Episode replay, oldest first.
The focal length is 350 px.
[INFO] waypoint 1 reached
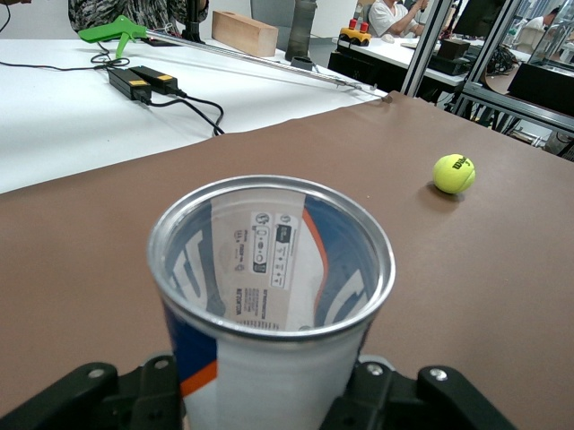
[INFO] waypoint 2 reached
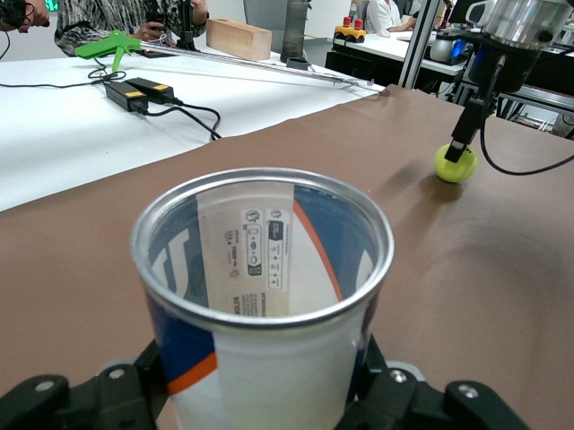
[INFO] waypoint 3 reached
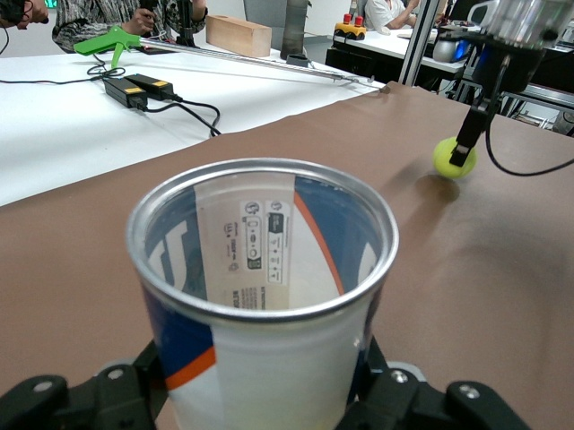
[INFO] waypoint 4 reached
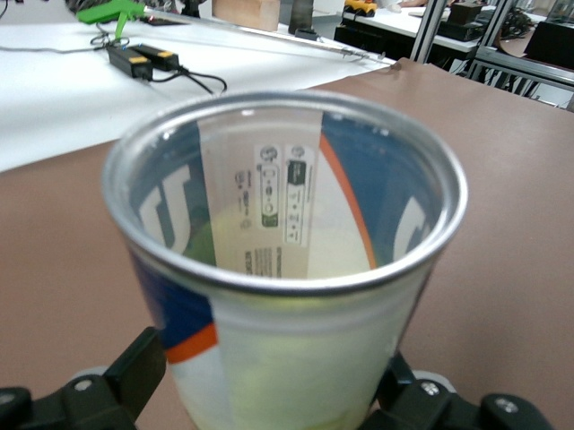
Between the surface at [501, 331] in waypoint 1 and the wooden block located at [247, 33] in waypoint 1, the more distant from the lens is the wooden block located at [247, 33] in waypoint 1.
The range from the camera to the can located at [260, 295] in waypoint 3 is 7.1 inches.
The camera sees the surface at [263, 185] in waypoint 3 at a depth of 6.0 inches.
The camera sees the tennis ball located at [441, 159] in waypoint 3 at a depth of 23.2 inches.
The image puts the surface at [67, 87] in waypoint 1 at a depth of 27.5 inches.
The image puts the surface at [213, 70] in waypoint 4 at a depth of 30.3 inches.
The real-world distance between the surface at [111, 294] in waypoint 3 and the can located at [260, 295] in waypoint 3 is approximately 8.3 inches.
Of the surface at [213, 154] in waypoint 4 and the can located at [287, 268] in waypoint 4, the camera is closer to the surface at [213, 154] in waypoint 4.
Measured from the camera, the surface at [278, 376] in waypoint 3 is 3.8 inches away.
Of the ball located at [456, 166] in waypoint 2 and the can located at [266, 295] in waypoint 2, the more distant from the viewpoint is the ball.
